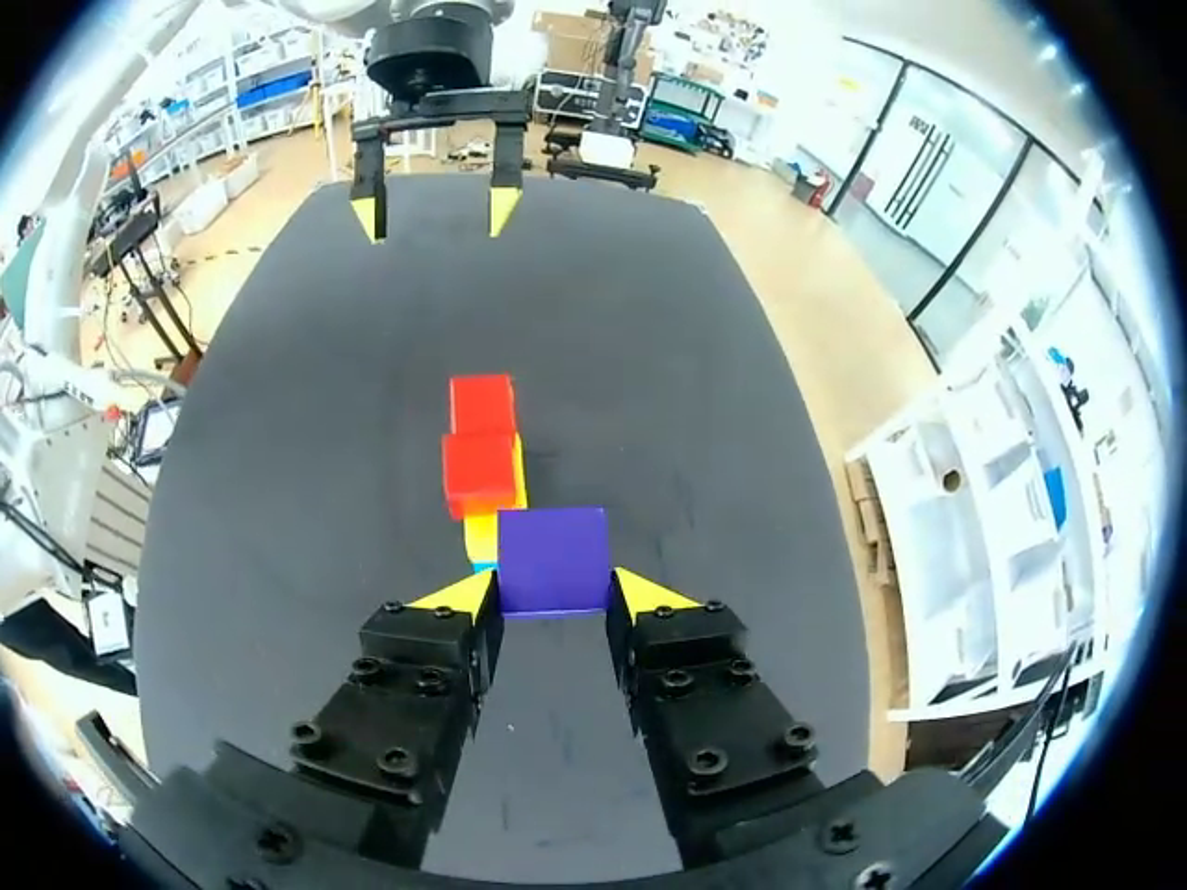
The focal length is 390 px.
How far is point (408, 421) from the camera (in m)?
0.298
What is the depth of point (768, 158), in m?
3.383
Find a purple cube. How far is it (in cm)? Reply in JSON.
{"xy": [553, 551], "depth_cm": 9.4}
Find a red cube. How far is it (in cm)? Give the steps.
Pixel: (479, 399)
Edge pixels: (451, 404), (512, 404)
Apparent span = 512 − 451 = 61 px
True span ≈ 2.9 cm
Depth = focal length × true span / apparent span = 390 × 2.9 / 61 = 18.5 cm
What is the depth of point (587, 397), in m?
0.339
